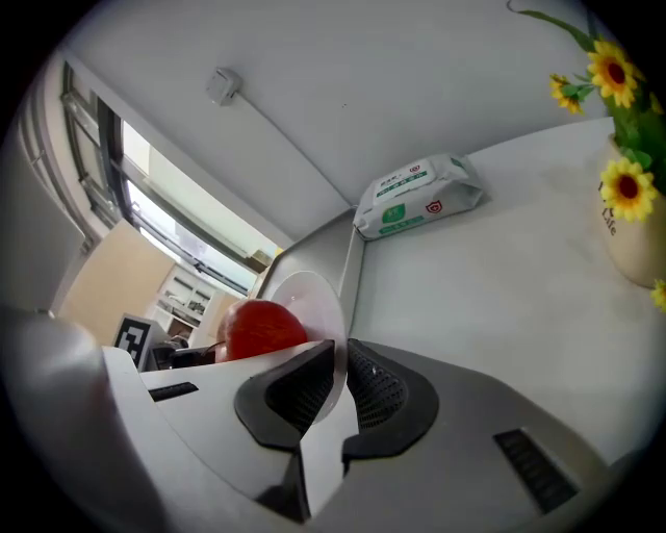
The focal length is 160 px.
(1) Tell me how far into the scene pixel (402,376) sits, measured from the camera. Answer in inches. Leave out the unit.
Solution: 2.4
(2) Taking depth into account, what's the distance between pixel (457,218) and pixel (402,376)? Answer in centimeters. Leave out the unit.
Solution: 19.9
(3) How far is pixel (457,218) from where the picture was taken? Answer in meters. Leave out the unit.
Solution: 0.171
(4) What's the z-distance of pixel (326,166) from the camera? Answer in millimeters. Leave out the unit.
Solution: 400
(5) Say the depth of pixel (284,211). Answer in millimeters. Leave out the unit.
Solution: 542
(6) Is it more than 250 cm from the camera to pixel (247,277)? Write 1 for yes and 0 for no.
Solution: 0
